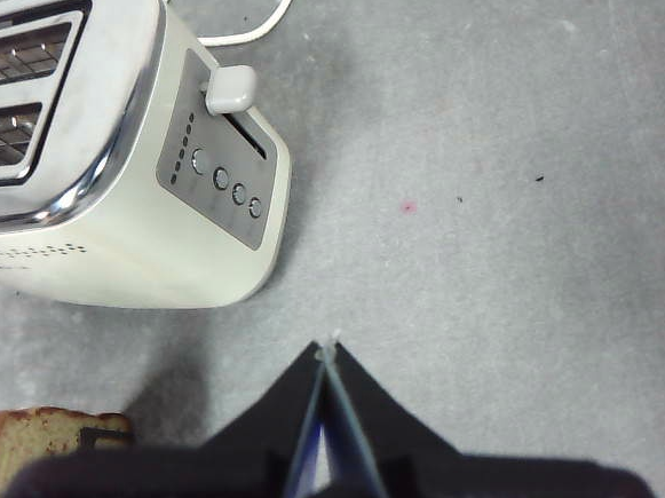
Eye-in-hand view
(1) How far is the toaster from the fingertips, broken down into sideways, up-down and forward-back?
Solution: To get to the toaster: 97 millimetres to the left, 19 millimetres up and 124 millimetres forward.
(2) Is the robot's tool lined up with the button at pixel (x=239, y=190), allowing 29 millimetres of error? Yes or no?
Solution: no
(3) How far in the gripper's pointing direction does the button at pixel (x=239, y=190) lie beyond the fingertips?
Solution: It's 198 millimetres.
